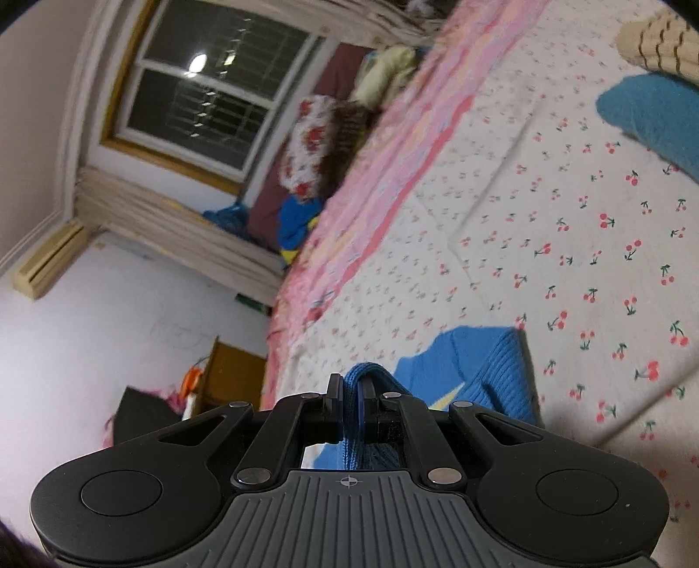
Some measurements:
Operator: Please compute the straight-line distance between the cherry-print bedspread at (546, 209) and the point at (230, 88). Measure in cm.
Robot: Approximately 241.8cm
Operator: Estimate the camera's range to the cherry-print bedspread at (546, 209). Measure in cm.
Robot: Approximately 25.9cm
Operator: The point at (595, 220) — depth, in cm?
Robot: Approximately 20.0cm
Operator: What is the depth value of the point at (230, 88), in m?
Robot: Approximately 1.871m
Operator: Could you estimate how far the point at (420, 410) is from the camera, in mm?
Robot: Approximately 87mm
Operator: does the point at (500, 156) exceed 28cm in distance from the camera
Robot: Yes
